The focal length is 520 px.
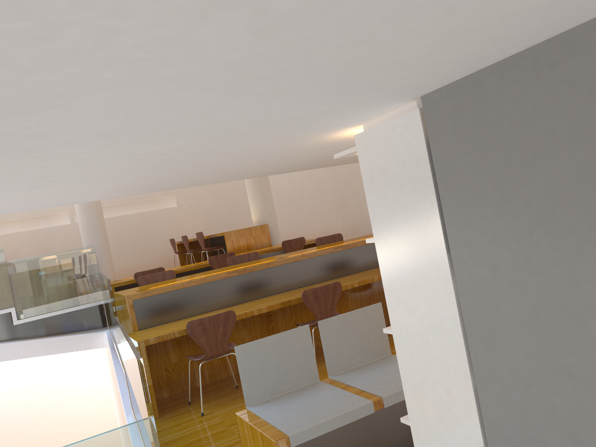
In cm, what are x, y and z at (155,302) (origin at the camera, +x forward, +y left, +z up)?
(445, 123, -69)

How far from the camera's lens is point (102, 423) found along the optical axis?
10428mm

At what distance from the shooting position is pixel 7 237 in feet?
32.6

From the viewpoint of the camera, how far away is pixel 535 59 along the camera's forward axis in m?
1.15

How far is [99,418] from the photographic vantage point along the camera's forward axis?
1042 centimetres

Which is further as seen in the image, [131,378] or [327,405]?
[131,378]

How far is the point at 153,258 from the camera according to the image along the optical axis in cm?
1115

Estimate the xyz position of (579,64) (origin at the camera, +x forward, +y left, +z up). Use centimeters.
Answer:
(106, -58, 33)

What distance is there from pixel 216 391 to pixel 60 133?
3544 millimetres

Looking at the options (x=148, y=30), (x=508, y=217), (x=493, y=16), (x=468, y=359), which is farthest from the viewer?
(x=468, y=359)

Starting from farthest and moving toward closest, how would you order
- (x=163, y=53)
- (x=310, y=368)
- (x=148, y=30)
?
(x=310, y=368) → (x=163, y=53) → (x=148, y=30)

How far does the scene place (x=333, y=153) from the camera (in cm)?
248

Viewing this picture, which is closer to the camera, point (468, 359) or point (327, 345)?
point (468, 359)

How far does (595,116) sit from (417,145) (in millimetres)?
545

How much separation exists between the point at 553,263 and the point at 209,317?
297 centimetres

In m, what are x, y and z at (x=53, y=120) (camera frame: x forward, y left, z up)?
(1.00, 0.48, 0.20)

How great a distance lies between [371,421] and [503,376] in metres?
1.83

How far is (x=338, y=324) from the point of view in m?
3.04

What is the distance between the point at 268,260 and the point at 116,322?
175 cm

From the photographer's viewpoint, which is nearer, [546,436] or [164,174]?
[546,436]

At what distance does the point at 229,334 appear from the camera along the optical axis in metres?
3.92

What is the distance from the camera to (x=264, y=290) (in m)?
4.92

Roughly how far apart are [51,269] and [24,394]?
4415 millimetres
